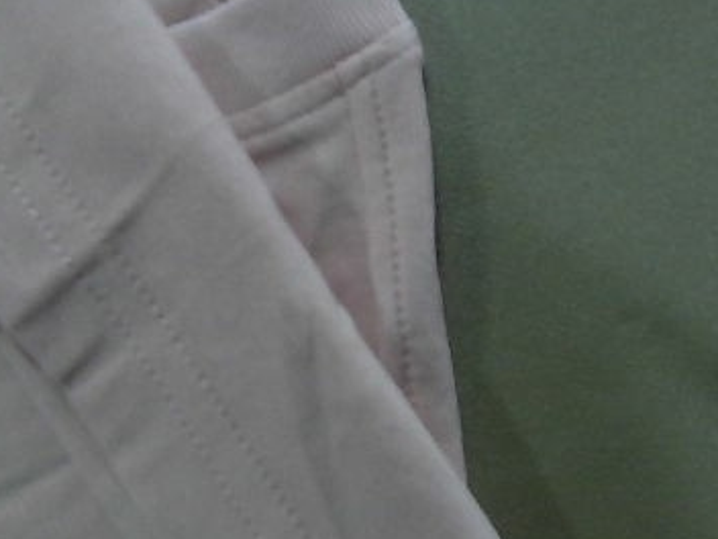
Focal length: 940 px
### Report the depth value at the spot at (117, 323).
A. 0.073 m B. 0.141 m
B

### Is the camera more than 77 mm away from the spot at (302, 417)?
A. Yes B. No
A

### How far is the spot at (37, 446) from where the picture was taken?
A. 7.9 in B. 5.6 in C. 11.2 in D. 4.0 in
B

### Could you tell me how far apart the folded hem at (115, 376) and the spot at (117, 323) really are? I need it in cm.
0.8 cm

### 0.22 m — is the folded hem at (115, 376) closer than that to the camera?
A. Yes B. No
A

